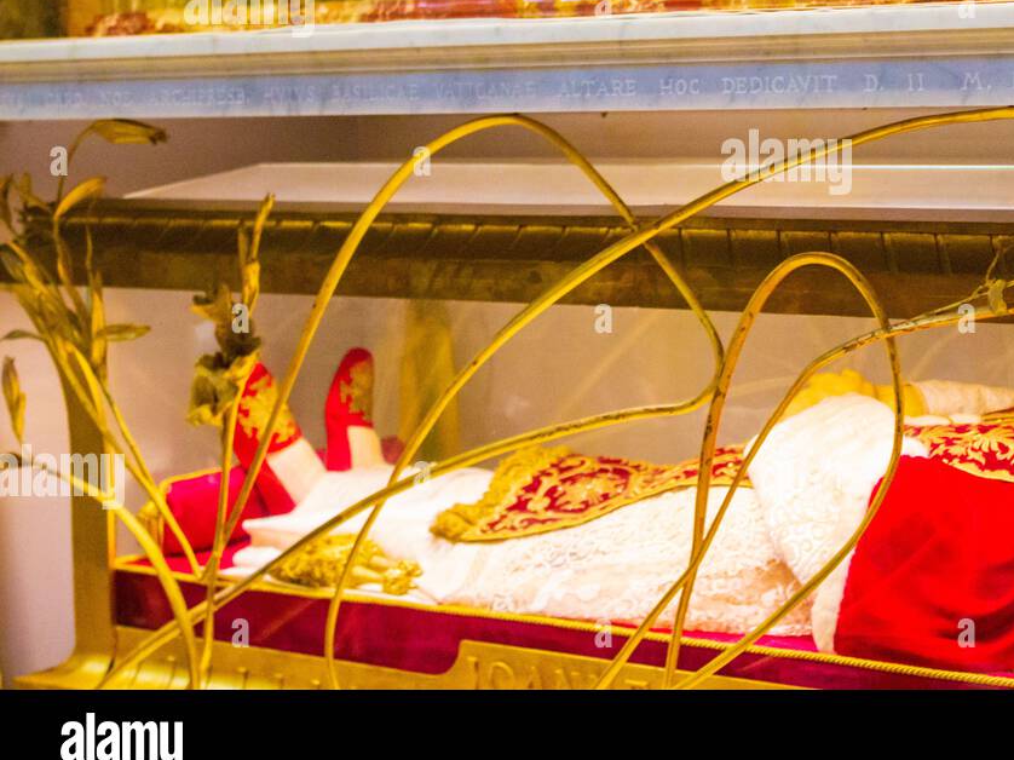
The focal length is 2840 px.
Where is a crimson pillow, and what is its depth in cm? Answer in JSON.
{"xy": [200, 508], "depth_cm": 458.2}
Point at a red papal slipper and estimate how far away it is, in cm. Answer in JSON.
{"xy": [351, 414], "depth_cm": 459.6}
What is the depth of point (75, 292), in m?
4.509
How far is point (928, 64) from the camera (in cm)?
374.8
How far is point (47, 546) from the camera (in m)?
4.695
